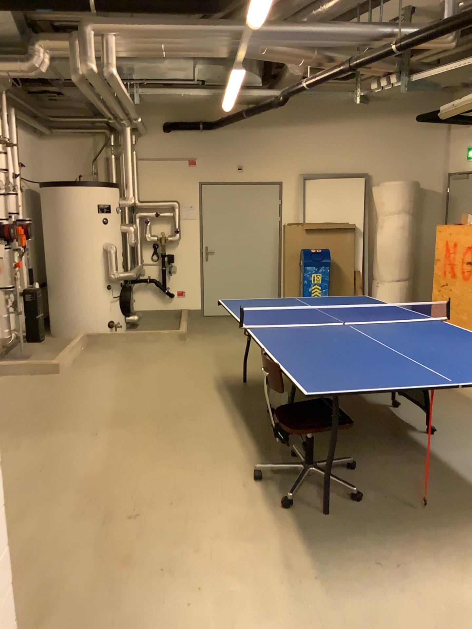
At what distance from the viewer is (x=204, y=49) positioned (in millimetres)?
4609

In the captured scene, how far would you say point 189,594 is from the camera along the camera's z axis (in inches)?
85.2

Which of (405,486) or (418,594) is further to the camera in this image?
(405,486)

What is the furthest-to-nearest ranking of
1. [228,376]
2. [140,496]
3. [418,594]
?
[228,376] → [140,496] → [418,594]

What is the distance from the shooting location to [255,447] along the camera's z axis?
11.5ft

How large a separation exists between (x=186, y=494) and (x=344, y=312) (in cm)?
172

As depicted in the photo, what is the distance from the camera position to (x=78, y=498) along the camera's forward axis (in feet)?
9.41

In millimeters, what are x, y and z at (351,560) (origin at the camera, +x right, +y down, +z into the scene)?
(527, 1142, 2371)

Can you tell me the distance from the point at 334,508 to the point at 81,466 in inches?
60.6

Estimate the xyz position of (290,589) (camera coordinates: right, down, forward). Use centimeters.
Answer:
(23, 118, 219)

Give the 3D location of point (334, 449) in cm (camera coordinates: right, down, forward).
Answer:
(66, 94, 349)

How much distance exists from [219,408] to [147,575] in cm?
196

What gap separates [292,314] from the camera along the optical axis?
12.3ft

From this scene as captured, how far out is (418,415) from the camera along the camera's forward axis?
392 centimetres

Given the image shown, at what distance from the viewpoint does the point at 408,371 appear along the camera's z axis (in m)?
2.69

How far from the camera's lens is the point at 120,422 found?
391 cm

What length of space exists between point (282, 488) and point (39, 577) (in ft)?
4.40

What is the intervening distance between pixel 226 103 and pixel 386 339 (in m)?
2.87

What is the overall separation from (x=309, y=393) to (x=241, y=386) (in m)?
2.25

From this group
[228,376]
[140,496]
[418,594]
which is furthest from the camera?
[228,376]

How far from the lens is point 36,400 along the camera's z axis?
4.35 meters

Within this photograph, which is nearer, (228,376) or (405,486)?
(405,486)
